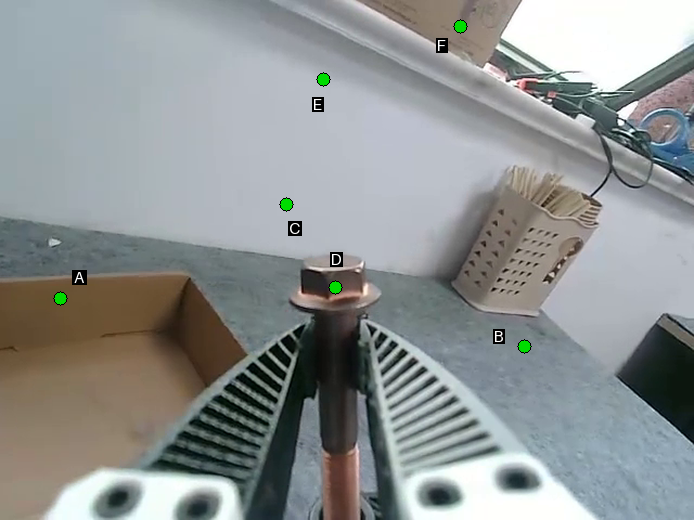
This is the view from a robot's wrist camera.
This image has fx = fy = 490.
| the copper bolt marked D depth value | 10.5 cm |
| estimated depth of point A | 30.1 cm |
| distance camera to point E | 45.8 cm |
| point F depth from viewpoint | 50.0 cm |
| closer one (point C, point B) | point C |
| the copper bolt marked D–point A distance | 26.2 cm |
